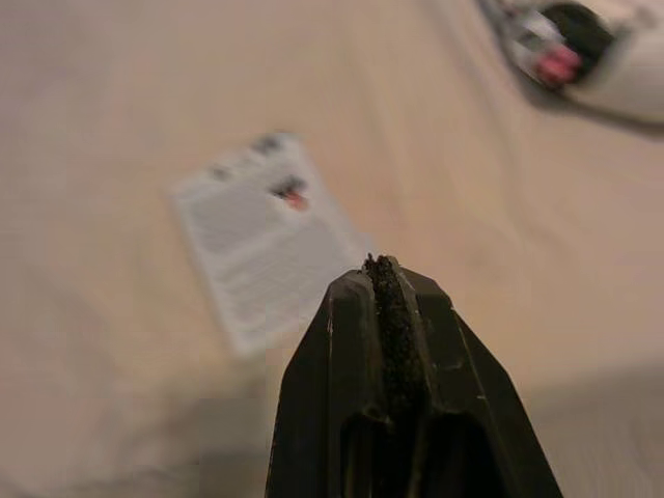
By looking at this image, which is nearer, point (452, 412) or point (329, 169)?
point (452, 412)

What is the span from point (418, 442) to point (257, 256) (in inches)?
13.96

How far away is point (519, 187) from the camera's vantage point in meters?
0.429

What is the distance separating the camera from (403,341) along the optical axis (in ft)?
0.227

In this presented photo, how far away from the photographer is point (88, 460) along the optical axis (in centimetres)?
34.0

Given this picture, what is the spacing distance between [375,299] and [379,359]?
0.016 meters

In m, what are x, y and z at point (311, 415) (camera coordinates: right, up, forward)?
(-0.003, -0.025, 0.060)

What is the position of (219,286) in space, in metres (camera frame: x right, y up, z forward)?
(-0.107, -0.040, 0.397)

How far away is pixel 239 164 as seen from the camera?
45.4 cm

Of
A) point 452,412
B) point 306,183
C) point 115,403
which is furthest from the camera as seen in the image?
point 306,183

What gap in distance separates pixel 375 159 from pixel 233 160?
0.510 feet

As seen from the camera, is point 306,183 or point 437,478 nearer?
point 437,478

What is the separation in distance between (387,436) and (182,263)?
15.08 inches

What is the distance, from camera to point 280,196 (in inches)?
16.92

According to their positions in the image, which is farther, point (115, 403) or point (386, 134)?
point (386, 134)

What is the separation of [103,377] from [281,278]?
0.589 ft

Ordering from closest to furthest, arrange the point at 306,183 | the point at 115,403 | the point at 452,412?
the point at 452,412 < the point at 115,403 < the point at 306,183

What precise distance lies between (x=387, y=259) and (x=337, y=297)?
0.063ft

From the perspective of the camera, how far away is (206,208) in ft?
1.421

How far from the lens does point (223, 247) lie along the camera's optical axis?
16.22 inches

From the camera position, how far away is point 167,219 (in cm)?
43.1

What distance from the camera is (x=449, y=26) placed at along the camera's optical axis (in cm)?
53.7

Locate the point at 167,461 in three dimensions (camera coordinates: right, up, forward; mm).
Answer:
(-136, -180, 343)
